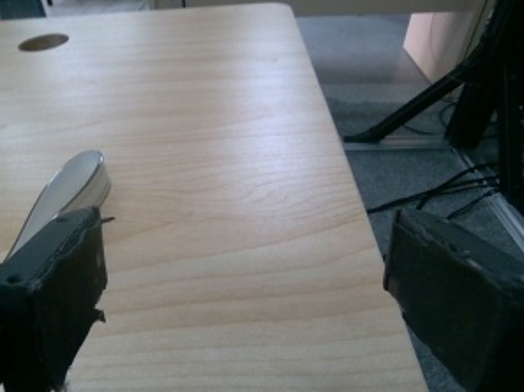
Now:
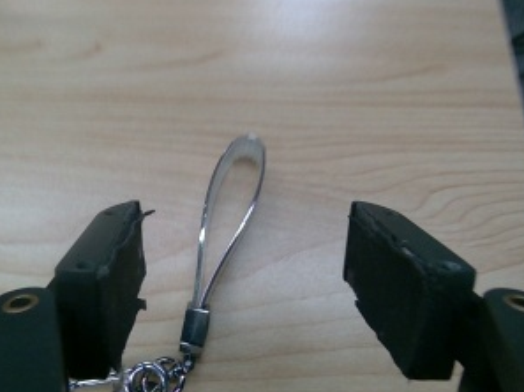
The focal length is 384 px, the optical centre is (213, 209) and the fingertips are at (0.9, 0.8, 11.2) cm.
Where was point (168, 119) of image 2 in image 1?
[43, 160]
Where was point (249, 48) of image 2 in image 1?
[120, 117]
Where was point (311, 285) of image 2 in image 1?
[156, 255]
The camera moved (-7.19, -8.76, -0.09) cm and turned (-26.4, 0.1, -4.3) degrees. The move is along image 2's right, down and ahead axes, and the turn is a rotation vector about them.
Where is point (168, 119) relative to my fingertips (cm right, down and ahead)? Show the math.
In image 1: (43, 160)
Lens distortion: small
With the camera's turn undone = (43, 160) rotated by (26.4, -0.1, 4.3) degrees = (20, -64)
Disparity in y = -64 - 119 = -183 px
Pixels from centre = -64 - 209 = -273 px
Depth = (focal length * move down - pixels from centre * move ahead) / disparity = (384 * (-8.76) - (-273) * (-0.09)) / (-183) = (-3363.84 - 24.57) / (-183) = -3388.41 / (-183) = 18.5 cm
Right of the camera = (x - centre x) * depth / focal length = (168 - 213) * 18.5 / 384 = -2.2 cm
Down from the camera = (y - centre y) * depth / focal length = (119 - 209) * 18.5 / 384 = -4.3 cm
From the fingertips = (right, down, depth) - fingertips = (-2.2, -4.3, 18.5) - (0.9, 0.8, 11.2) = (-3.1, -5.1, 7.3) cm
Between the fingers? no
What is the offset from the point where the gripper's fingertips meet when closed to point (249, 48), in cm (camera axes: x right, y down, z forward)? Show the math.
In image 1: (120, 117)
Lens distortion: small
With the camera's turn undone = (120, 117) rotated by (26.4, -0.1, 4.3) degrees = (111, -122)
Disparity in y = -122 - 48 = -170 px
Pixels from centre = -122 - 209 = -331 px
Depth = (focal length * move down - pixels from centre * move ahead) / disparity = (384 * (-8.76) - (-331) * (-0.09)) / (-170) = (-3363.84 - 29.79) / (-170) = -3393.63 / (-170) = 20.0 cm
Right of the camera = (x - centre x) * depth / focal length = (249 - 213) * 20.0 / 384 = 1.9 cm
Down from the camera = (y - centre y) * depth / focal length = (48 - 209) * 20.0 / 384 = -8.4 cm
From the fingertips = (right, down, depth) - fingertips = (1.9, -8.4, 20.0) - (0.9, 0.8, 11.2) = (1.0, -9.2, 8.8) cm
Between the fingers? no
